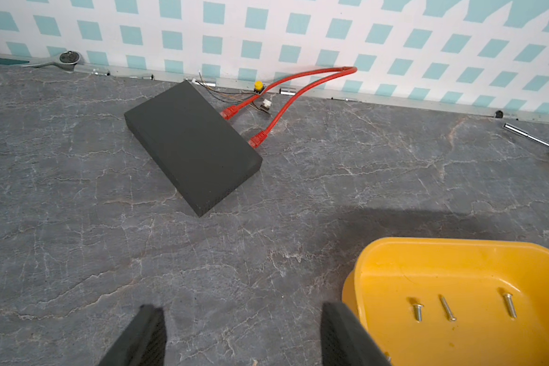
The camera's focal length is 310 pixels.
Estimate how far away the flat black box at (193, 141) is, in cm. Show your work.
Actual span ≈ 16.1 cm
Edges: (156, 95), (233, 191)
Apparent span = √((233 - 156)² + (191 - 95)²) = 123 px
Depth = focal length × actual span / apparent span = 310 × 16.1 / 123 = 40.6 cm
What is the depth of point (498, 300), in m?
0.35
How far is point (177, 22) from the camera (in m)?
0.45
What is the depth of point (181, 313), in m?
0.31
